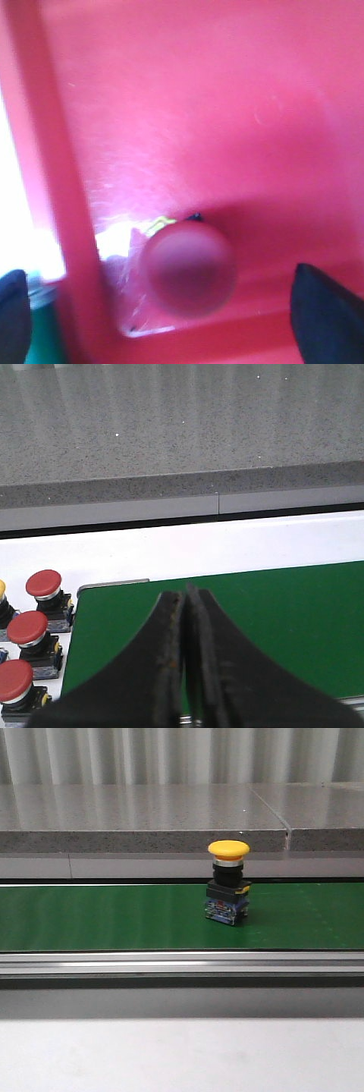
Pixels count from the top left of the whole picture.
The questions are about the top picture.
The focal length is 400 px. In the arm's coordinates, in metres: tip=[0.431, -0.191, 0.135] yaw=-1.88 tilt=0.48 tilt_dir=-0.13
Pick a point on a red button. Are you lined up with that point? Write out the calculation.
Red button: pixel (189, 269)
Where the gripper would land: (178, 282)
Gap right in the image ≈ 0.005 m
Gap up in the image ≈ 0.005 m
Image right, in the arm's axes = (cos(yaw), sin(yaw)) = (cos(-1.88), sin(-1.88)) = (-0.304, -0.953)
Image up, in the arm's axes = (-sin(yaw), cos(yaw)) = (0.953, -0.304)
Move = gap right · image right + gap up · image up = 0.005 · (-0.304, -0.953) + 0.005 · (0.953, -0.304) = (0.003, -0.006) m
Target = tip + move = (0.431, -0.191) + (0.003, -0.006) = (0.434, -0.197) m
Length of the move = √(0.003² + (-0.006)²) = 0.007 m
Lined up (within 0.02 m)? 0.007 < 0.02, so yes
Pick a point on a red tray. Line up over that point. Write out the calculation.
Red tray: pixel (228, 107)
Where the gripper would land: (178, 282)
Gap right in the image ≈ 0.026 m
Gap up in the image ≈ 0.089 m
Image right, in the arm's axes = (cos(yaw), sin(yaw)) = (cos(-1.88), sin(-1.88)) = (-0.304, -0.953)
Image up, in the arm's axes = (-sin(yaw), cos(yaw)) = (0.953, -0.304)
Move = gap right · image right + gap up · image up = 0.026 · (-0.304, -0.953) + 0.089 · (0.953, -0.304) = (0.077, -0.052) m
Target = tip + move = (0.431, -0.191) + (0.077, -0.052) = (0.508, -0.243) m
Length of the move = √(0.077² + (-0.052)²) = 0.093 m
Already lined up (within 0.02 m)? 0.093 ≥ 0.02, so no
